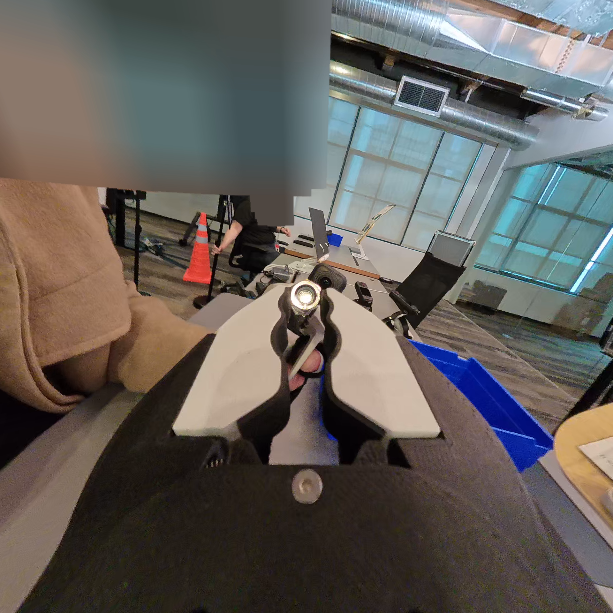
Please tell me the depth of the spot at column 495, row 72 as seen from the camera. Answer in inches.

104.3 in

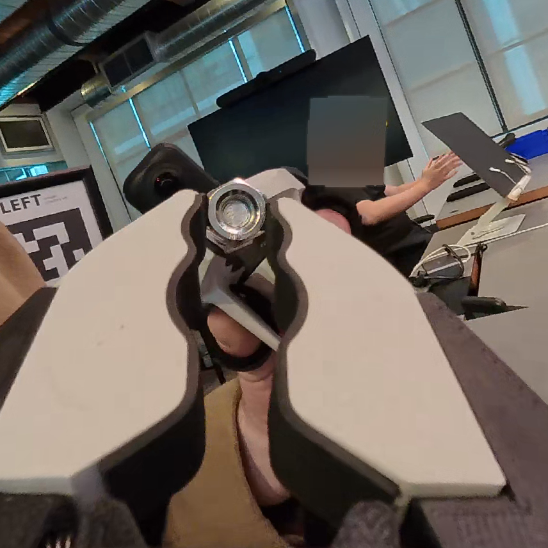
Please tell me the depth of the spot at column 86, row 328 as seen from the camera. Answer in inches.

3.3 in

